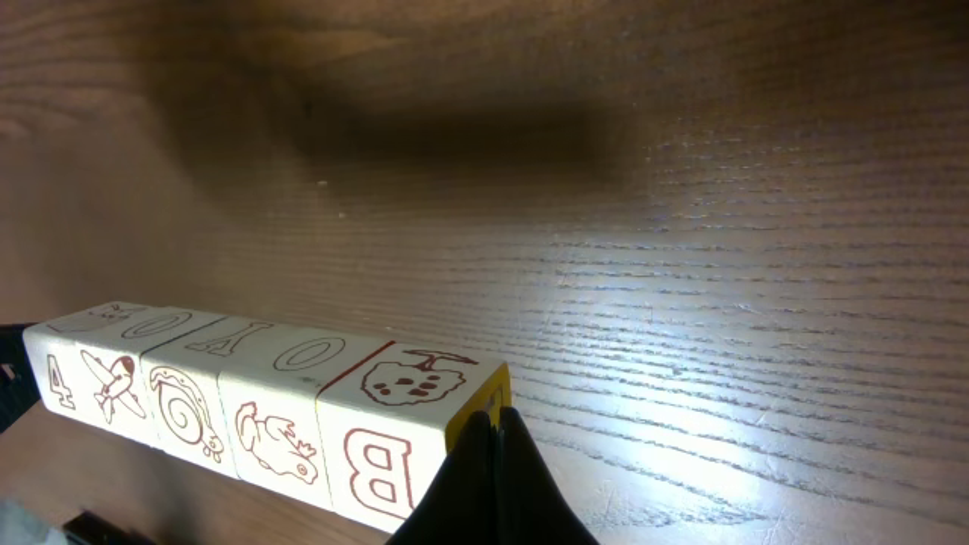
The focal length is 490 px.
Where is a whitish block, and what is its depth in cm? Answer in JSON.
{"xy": [395, 409], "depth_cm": 9.8}
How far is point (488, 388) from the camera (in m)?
0.108
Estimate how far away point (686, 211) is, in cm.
15.7
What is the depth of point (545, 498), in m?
0.062
